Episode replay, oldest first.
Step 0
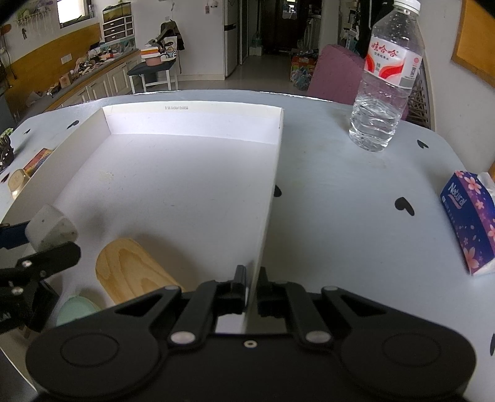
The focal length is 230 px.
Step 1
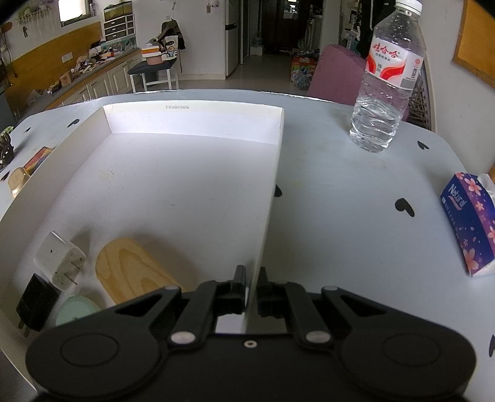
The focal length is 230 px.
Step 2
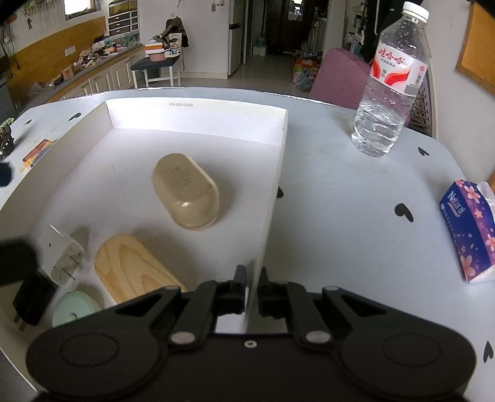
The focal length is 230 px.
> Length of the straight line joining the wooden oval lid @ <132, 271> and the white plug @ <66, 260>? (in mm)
Around 70 mm.
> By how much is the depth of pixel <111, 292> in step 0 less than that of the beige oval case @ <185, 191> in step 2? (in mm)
33 mm.
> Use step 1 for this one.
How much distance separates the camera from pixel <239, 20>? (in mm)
Around 2108 mm.
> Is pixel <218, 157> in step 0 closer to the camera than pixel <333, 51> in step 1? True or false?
True.
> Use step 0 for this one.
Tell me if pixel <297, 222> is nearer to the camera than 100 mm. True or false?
False.
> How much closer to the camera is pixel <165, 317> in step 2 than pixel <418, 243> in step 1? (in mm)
119 mm.
